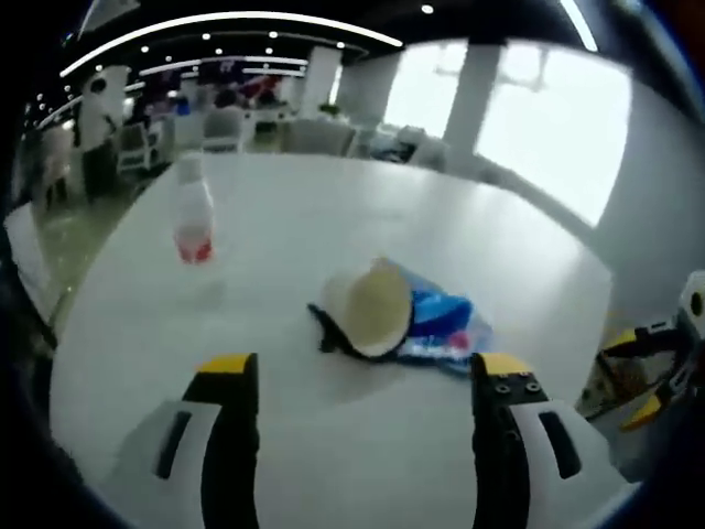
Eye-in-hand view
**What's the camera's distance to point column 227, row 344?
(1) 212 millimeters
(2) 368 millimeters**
1

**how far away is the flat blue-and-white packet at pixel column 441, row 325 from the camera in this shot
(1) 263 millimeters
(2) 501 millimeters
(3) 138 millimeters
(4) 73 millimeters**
1

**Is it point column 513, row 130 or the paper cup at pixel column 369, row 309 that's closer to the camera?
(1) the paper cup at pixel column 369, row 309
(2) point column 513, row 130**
1

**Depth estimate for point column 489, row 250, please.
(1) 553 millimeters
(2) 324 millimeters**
1

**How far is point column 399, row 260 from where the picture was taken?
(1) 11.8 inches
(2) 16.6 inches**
2

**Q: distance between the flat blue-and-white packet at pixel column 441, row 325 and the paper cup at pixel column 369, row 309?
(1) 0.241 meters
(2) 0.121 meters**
2

